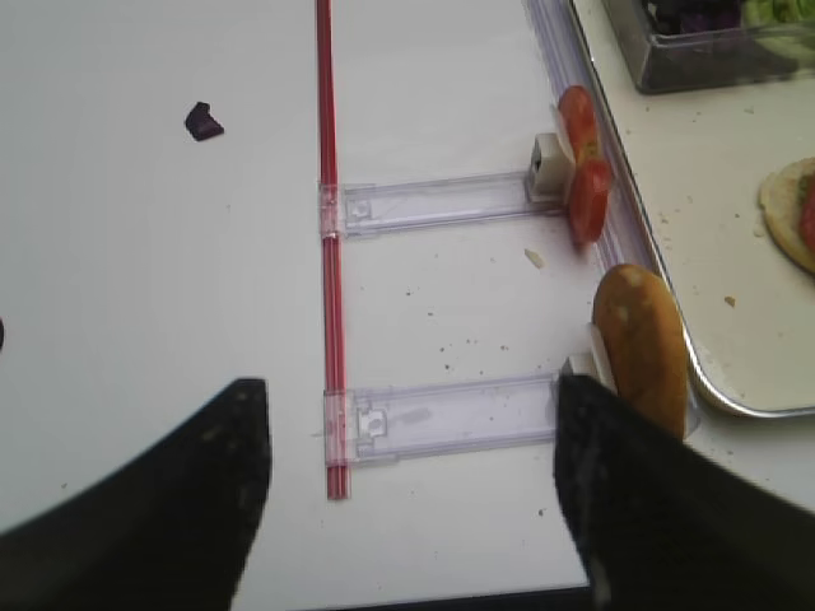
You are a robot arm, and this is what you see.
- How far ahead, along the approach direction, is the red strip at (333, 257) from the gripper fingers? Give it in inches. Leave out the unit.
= 10.2
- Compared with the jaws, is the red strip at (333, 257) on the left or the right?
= left
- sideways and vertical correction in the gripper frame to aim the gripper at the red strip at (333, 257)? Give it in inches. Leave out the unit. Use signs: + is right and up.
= [-1.8, -2.3]
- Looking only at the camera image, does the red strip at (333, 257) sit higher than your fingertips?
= yes
